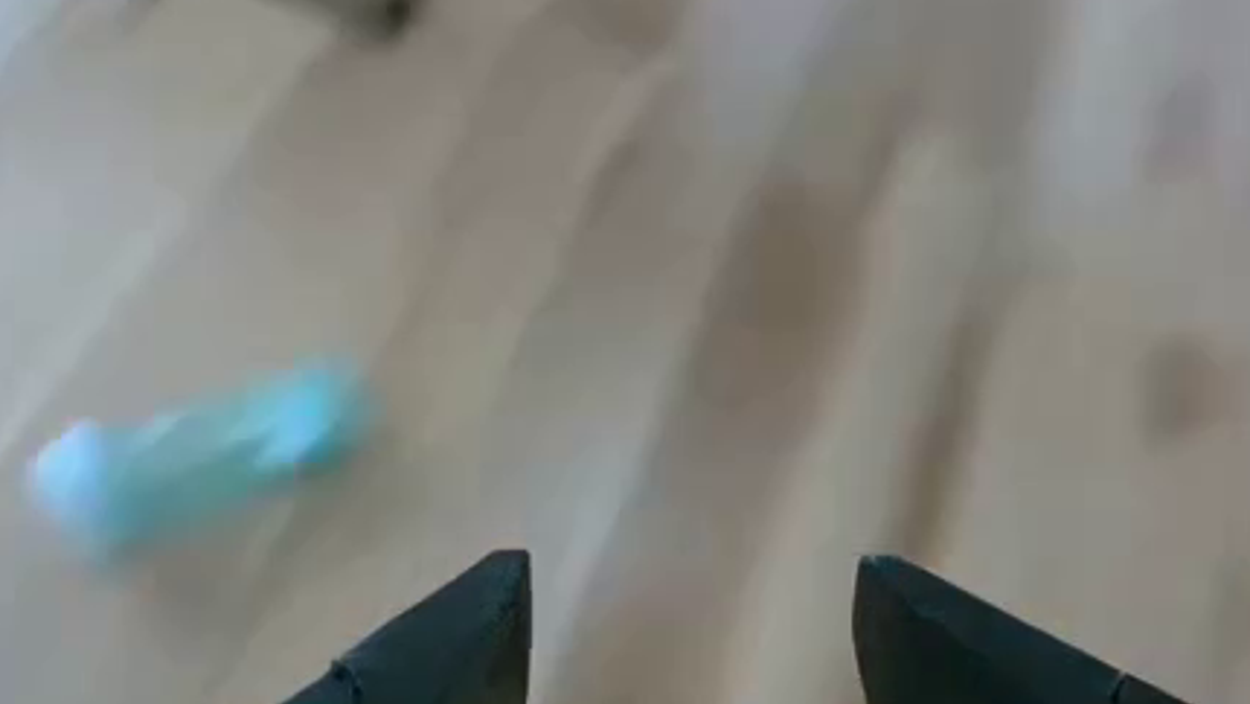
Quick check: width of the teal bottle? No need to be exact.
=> In reality, the teal bottle is 28 millimeters wide.
